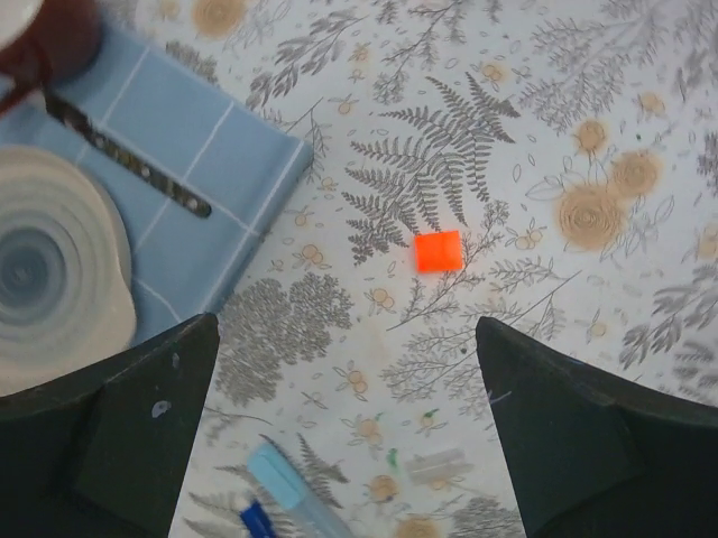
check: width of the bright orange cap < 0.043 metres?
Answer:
yes
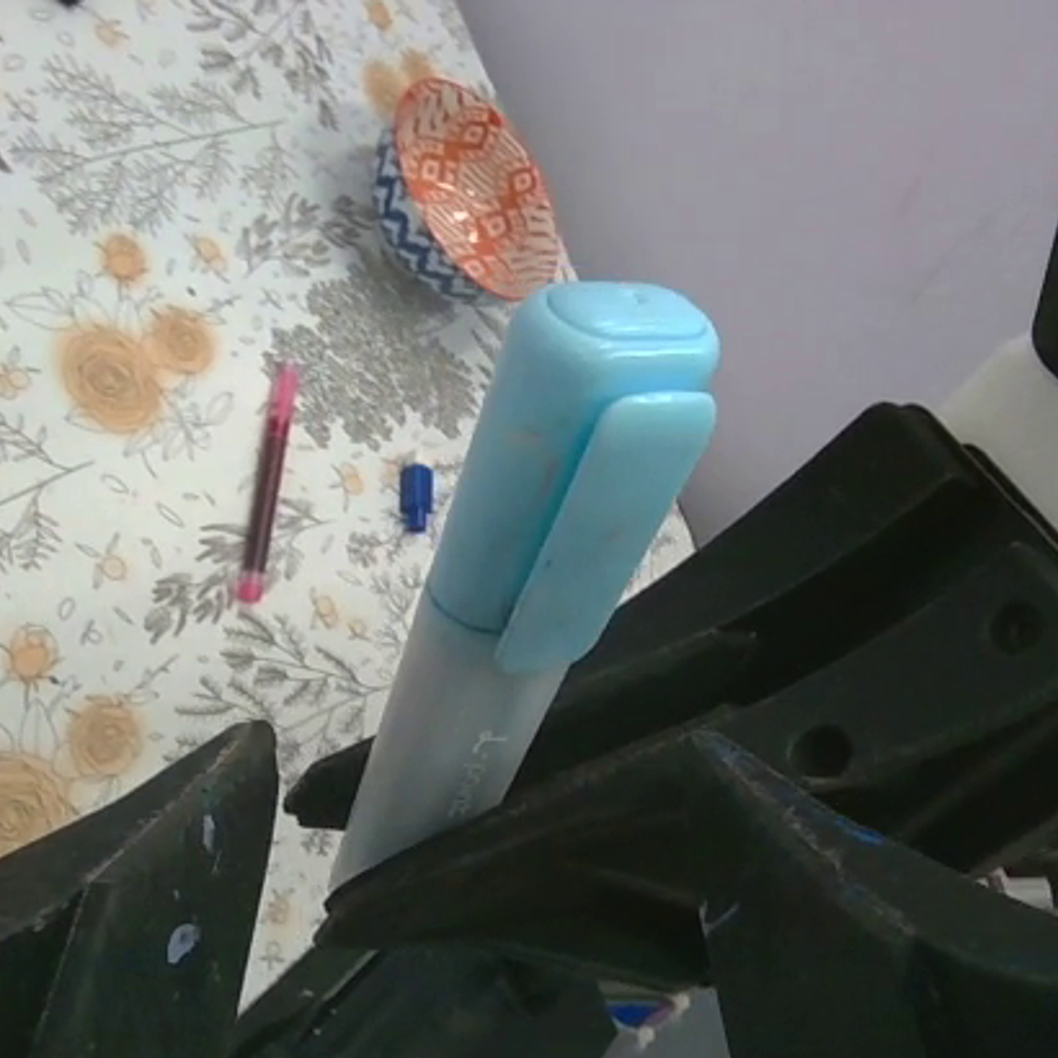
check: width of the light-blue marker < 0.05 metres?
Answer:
yes
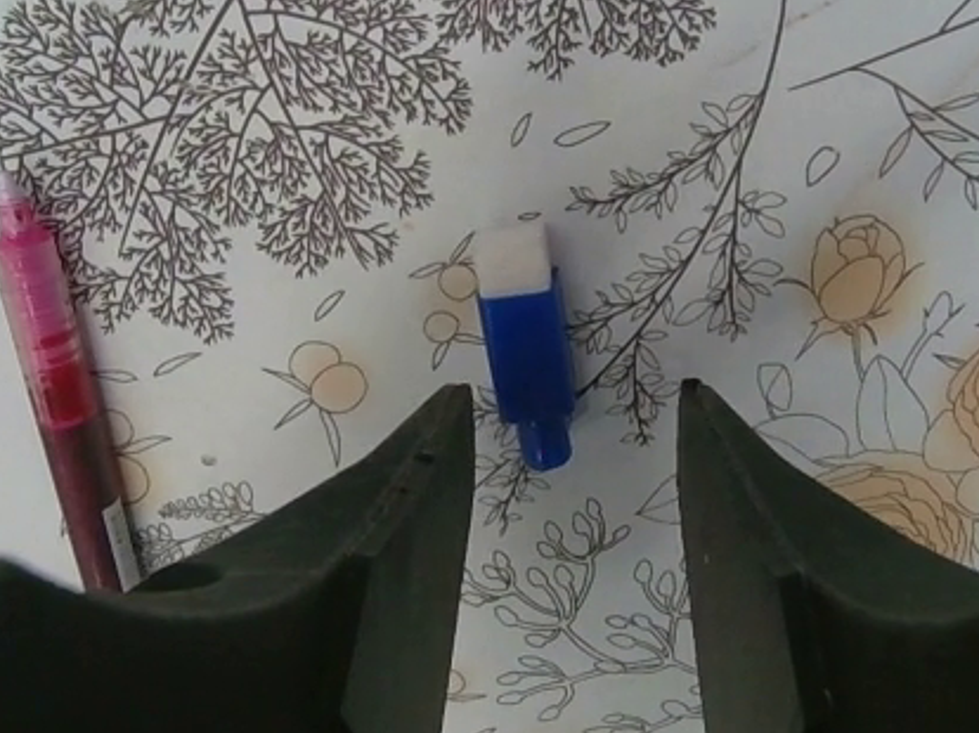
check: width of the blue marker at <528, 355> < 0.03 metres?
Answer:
yes
